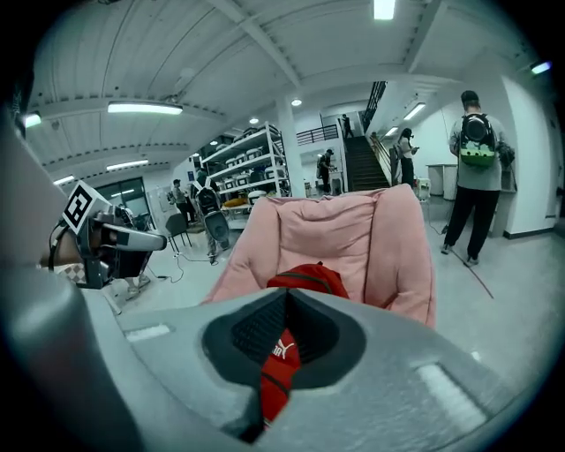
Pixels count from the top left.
[request] What distance is the backpack at column 305, row 277 from the camera at?
[reply] 328 mm
[request] What's the camera's distance to pixel column 380, row 162?
[reply] 3970 mm
[request] How distant is pixel column 380, row 162 from the backpack at column 305, row 277?
[reply] 5523 mm
[request] Depth comparison between pixel column 193, row 273 and pixel column 330, row 222: which is farther?
[reply] Pixel column 193, row 273
[request] Which object, pixel column 286, row 236 or pixel column 169, row 207, has more distance to the camera?
[reply] Pixel column 169, row 207
